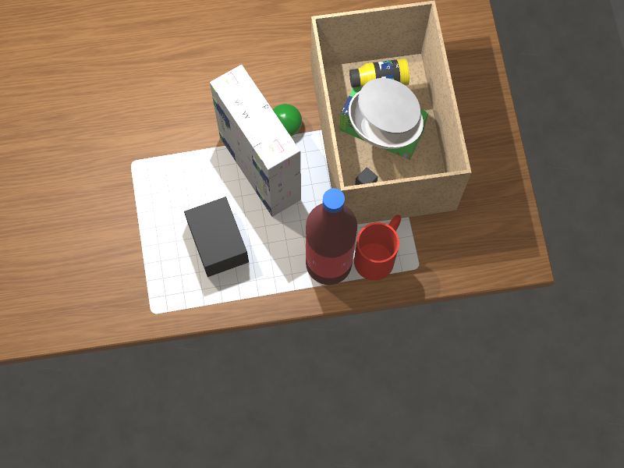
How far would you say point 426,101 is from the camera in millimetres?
1829

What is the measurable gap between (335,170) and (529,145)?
0.999 m

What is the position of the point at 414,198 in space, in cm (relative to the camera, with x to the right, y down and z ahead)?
(16.2, -5.6, 168.1)

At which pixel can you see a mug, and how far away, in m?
(377, 248), 1.743 m

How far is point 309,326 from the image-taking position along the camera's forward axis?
2381 mm

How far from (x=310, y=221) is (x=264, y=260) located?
0.698 feet

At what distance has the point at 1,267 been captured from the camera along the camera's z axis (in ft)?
5.684

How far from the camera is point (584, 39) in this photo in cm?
261.5

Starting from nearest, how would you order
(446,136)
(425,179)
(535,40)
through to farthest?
(425,179), (446,136), (535,40)

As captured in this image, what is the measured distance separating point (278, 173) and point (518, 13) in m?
1.262

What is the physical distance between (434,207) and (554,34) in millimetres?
1064

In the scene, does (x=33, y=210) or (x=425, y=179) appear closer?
(x=425, y=179)

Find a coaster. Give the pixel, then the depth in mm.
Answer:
[389,105], 1697 mm

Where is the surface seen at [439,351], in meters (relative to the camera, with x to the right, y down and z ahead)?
(0.284, 0.262, 2.365)

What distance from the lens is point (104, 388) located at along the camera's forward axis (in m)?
2.333

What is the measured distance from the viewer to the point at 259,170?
64.27 inches

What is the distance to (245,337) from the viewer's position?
2372 mm

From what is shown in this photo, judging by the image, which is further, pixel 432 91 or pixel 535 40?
pixel 535 40

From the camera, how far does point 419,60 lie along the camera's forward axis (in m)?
1.854
